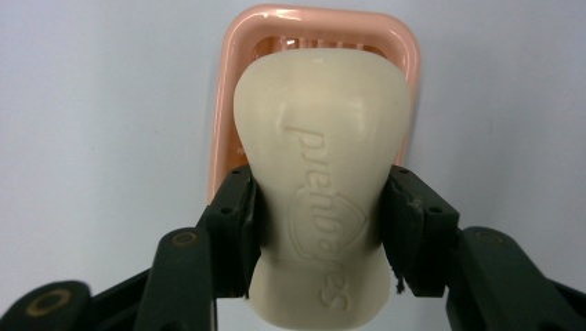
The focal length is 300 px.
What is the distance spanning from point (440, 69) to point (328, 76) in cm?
9.8

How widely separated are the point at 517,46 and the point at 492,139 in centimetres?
4.4

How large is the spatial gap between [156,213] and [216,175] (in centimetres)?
7.5

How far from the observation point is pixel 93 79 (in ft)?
0.610

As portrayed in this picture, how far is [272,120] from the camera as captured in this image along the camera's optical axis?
0.077 meters

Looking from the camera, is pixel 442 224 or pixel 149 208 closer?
pixel 442 224

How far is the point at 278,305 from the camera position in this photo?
0.089 metres

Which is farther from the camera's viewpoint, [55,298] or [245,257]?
[245,257]

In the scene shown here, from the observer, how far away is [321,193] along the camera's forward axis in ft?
0.261

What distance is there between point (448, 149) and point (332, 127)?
10.3 cm

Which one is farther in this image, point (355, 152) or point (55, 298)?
point (355, 152)

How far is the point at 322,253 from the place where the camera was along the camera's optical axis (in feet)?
0.273

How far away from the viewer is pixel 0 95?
0.202 metres

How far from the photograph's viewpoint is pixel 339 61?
0.255 ft

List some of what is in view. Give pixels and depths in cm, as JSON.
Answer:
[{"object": "pink slotted soap dish", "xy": [227, 87], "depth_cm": 13.8}]

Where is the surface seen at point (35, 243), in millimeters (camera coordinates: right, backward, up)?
(-187, -216, -56)

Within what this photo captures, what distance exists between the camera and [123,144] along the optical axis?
0.619ft

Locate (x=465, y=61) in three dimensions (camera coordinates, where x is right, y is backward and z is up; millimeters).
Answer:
(83, -144, 51)
